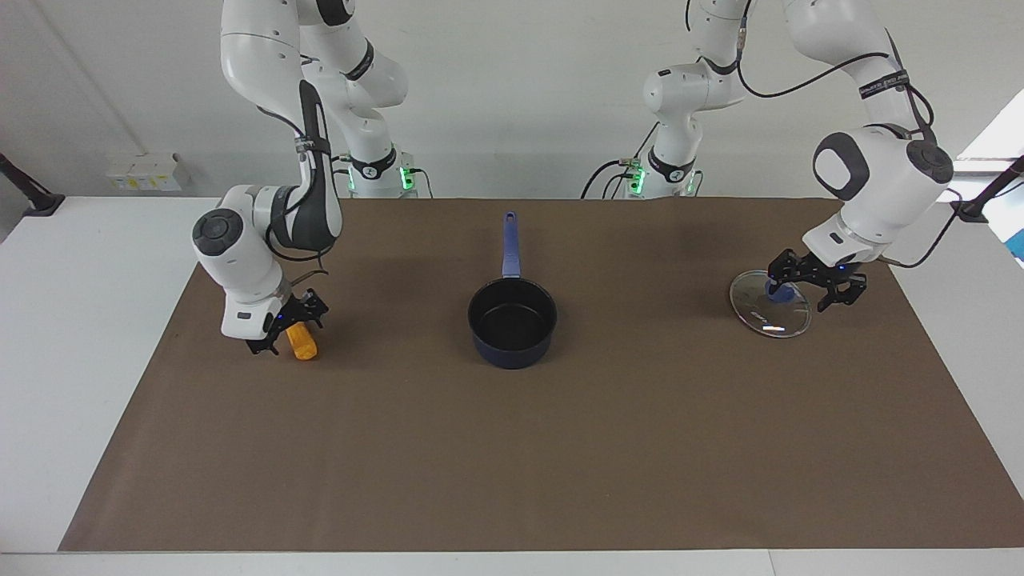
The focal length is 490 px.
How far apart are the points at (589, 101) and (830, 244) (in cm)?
117.3
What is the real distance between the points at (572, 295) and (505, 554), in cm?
52.2
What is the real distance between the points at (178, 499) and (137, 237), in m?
0.663
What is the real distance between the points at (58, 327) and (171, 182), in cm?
111.0
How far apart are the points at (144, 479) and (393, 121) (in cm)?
134.8
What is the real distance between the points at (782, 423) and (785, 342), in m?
0.180
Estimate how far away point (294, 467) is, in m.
0.845
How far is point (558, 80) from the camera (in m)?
1.681
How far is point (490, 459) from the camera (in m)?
0.859
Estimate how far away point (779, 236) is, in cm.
117.4
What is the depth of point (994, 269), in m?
1.138
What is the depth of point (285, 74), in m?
0.726
